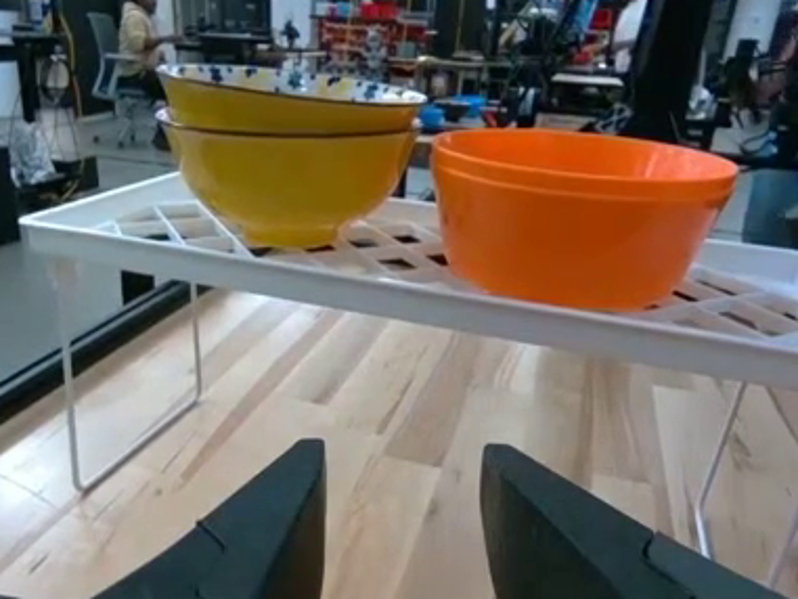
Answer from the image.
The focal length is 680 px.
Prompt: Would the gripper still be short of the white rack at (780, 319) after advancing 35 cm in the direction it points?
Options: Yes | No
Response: No

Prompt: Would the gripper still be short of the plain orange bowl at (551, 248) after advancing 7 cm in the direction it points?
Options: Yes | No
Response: Yes

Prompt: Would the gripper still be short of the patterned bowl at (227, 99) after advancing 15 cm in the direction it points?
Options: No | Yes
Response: Yes

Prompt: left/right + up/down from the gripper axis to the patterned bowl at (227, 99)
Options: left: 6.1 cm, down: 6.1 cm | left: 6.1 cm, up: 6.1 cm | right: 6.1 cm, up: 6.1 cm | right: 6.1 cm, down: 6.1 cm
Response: left: 6.1 cm, up: 6.1 cm

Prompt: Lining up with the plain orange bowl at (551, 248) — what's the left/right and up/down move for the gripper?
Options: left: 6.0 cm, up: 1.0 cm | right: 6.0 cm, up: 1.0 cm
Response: right: 6.0 cm, up: 1.0 cm

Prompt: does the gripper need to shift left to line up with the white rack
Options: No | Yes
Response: No

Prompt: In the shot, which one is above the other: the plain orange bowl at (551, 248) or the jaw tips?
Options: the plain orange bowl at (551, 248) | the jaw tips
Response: the plain orange bowl at (551, 248)

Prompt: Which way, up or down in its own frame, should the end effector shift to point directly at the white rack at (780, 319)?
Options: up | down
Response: down

